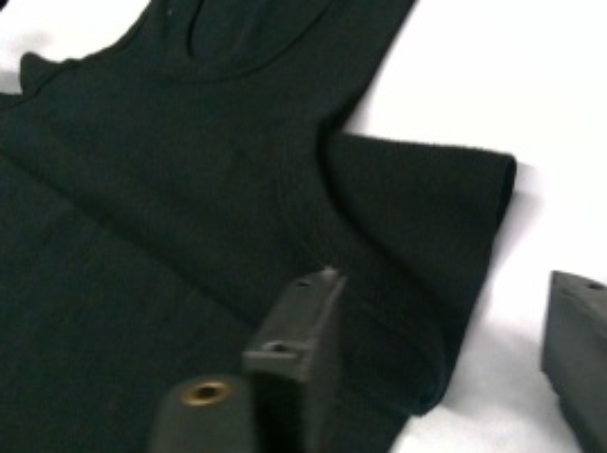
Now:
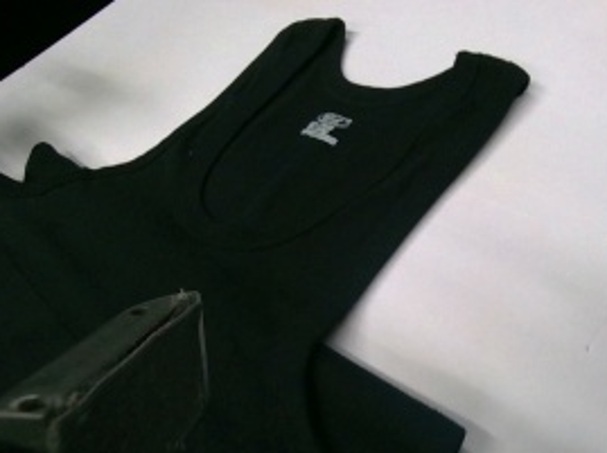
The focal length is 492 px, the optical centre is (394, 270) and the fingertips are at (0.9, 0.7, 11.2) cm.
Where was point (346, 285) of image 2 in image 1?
[350, 64]
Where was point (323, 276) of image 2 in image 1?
[324, 65]
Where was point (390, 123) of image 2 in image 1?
out of view
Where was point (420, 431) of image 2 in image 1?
[459, 170]
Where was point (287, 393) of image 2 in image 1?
[301, 183]
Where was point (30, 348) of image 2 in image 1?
[56, 238]
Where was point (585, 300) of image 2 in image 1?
out of view
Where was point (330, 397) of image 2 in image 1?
[349, 173]
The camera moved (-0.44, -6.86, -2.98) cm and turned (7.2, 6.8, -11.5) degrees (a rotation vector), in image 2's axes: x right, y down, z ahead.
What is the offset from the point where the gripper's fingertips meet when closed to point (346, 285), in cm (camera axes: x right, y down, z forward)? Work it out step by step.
In image 1: (350, 64)
Lens distortion: small
Without the rotation = (350, 64) rotated by (-7.2, -6.8, 11.5) degrees = (329, 121)
Parallax in y = 121 - 285 = -164 px
Pixels from centre = 121 - 270 = -149 px
Depth = (focal length × move down - pixels from centre × move ahead) / parallax = (492 × (-6.86) - (-149) × (-2.98)) / (-164) = (-3375.12 - 444.02) / (-164) = -3819.14 / (-164) = 23.3 cm
Right of the camera = (x - centre x) × depth / focal length = (346 - 394) × 23.3 / 492 = -2.3 cm
Down from the camera = (y - centre y) × depth / focal length = (285 - 270) × 23.3 / 492 = 0.7 cm
Offset = (right, down, depth) - fingertips = (-2.3, 0.7, 23.3) - (0.9, 0.7, 11.2) = (-3.2, 0.0, 12.1) cm
Between the fingers? no
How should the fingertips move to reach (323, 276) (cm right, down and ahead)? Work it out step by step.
In image 1: (324, 65)
Lens distortion: small
Without the rotation = (324, 65) rotated by (-7.2, -6.8, 11.5) degrees = (304, 116)
Parallax in y = 116 - 276 = -160 px
Pixels from centre = 116 - 270 = -154 px
Depth = (focal length × move down - pixels from centre × move ahead) / parallax = (492 × (-6.86) - (-154) × (-2.98)) / (-160) = (-3375.12 - 458.92) / (-160) = -3834.04 / (-160) = 24.0 cm
Right of the camera = (x - centre x) × depth / focal length = (323 - 394) × 24.0 / 492 = -3.5 cm
Down from the camera = (y - centre y) × depth / focal length = (276 - 270) × 24.0 / 492 = 0.3 cm
Offset = (right, down, depth) - fingertips = (-3.5, 0.3, 24.0) - (0.9, 0.7, 11.2) = (-4.4, -0.4, 12.8) cm
Between the fingers? no
